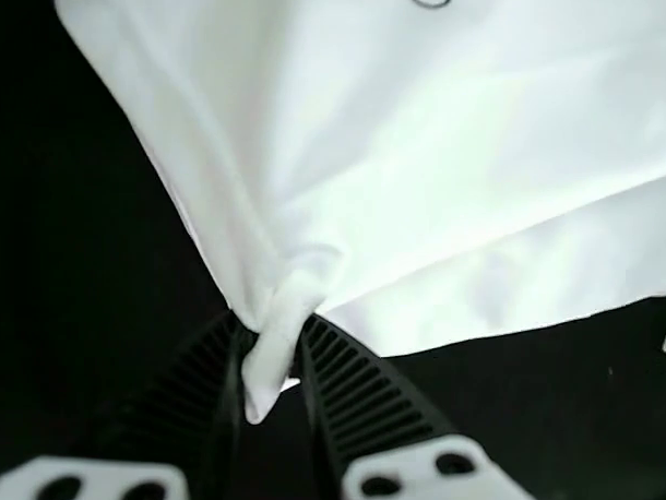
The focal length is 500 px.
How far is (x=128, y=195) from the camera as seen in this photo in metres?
0.16

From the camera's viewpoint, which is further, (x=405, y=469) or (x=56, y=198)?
(x=56, y=198)

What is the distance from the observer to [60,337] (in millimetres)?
183

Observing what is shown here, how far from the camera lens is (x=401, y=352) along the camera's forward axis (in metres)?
0.19

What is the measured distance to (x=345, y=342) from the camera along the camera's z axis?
12.5 centimetres

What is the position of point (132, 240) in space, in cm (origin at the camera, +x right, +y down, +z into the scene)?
(-6.8, -0.3, 16.7)

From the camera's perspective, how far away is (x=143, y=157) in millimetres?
155

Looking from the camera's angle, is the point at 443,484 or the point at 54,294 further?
the point at 54,294

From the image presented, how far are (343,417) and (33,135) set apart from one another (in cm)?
12.8

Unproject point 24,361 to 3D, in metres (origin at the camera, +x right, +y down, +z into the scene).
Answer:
(-0.118, 0.043, 0.188)

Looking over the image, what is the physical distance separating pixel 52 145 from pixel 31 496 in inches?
4.47

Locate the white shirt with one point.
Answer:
(416, 154)

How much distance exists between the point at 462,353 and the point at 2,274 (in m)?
0.17

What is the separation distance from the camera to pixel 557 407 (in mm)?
204

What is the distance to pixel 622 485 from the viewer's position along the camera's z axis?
0.734 ft

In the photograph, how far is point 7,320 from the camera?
17.9 centimetres

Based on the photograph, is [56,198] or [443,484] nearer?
[443,484]
